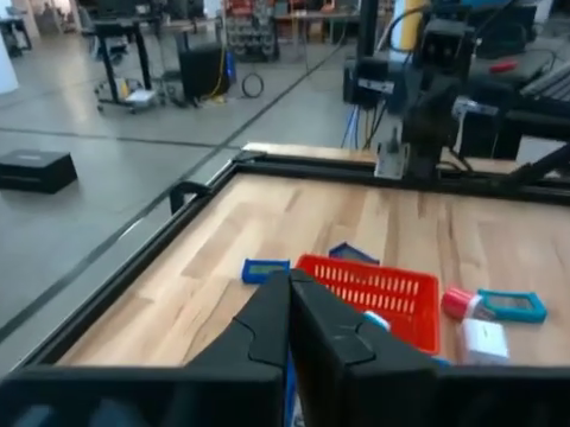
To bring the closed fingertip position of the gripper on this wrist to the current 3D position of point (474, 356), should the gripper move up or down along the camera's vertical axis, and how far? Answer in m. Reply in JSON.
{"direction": "down", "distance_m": 0.118}

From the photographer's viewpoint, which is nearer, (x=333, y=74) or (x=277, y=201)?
(x=277, y=201)

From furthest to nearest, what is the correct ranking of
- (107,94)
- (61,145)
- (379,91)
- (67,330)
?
(107,94)
(61,145)
(379,91)
(67,330)

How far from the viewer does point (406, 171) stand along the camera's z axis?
73.6cm

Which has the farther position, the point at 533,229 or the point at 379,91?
the point at 533,229

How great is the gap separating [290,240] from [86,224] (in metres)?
2.103

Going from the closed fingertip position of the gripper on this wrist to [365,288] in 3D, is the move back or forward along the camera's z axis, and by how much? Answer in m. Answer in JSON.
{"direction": "forward", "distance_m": 0.350}

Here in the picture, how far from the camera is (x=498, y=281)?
508mm

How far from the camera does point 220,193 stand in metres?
0.734

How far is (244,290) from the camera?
19.73 inches

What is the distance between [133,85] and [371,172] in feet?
15.687

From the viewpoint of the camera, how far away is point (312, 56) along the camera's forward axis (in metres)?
5.964

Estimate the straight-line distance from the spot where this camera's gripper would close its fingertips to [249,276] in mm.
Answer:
407

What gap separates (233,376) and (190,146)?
350.0cm

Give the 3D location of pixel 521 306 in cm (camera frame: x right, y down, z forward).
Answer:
(26.5, 10.5, 45.2)

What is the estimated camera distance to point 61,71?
18.327 feet

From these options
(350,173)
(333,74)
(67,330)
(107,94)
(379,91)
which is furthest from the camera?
(333,74)

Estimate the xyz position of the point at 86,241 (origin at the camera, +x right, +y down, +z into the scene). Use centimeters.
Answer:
(-115.5, 16.1, 213.4)

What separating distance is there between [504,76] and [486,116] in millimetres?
491

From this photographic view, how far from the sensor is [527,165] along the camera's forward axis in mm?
671

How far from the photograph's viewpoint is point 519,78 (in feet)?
2.928

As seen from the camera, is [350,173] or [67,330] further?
[350,173]

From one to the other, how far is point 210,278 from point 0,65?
608.8cm

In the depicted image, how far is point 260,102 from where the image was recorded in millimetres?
4485

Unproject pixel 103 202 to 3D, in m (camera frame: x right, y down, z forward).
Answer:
(-1.241, -0.078, 2.534)

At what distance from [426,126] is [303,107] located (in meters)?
3.675

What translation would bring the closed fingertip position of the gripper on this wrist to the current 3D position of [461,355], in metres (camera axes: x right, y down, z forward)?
(0.175, 0.122, 0.288)
